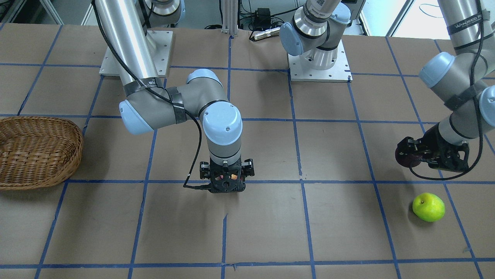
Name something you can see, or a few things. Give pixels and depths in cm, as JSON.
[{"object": "aluminium frame post", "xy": [229, 8], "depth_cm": 109.0}]
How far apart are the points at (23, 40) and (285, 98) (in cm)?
110.8
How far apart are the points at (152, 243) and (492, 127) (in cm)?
85.2
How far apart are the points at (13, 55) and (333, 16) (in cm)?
123.5
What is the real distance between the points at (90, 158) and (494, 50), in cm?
112.3
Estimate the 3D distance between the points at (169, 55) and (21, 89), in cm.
54.4
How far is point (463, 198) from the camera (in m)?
0.863
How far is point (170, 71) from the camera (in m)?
1.069
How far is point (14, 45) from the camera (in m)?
1.098
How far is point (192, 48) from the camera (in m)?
1.146
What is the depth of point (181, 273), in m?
0.717
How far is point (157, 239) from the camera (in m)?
0.760
